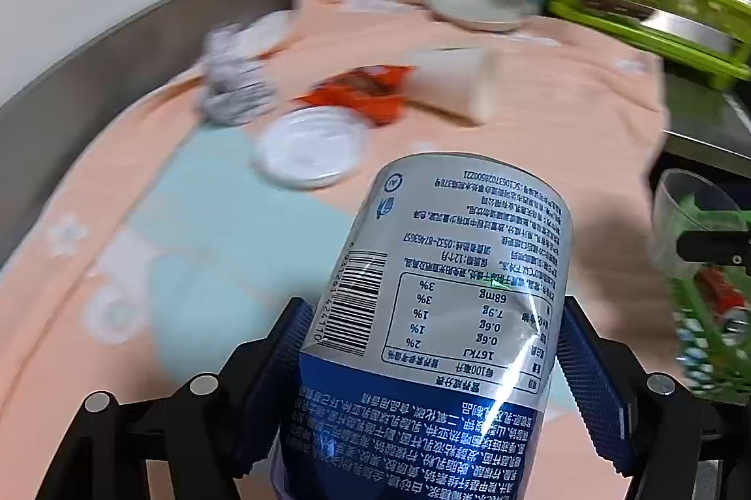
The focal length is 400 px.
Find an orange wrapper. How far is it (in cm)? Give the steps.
Pixel: (365, 90)
Endpoints: (309, 90), (403, 97)
Apparent span = sqrt((403 - 309)^2 + (97 - 90)^2) = 94 px
Physical span: about 8.7 cm
Distance from the camera = focal length * physical span / apparent span = 400 * 8.7 / 94 = 37.0 cm
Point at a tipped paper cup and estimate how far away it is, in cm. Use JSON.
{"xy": [462, 81], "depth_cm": 34.7}
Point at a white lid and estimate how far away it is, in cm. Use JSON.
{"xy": [309, 152], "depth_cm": 32.3}
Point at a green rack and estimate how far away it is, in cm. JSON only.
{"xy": [645, 6], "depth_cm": 51.8}
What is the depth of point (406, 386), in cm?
7.3
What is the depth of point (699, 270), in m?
0.191
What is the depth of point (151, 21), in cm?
31.7
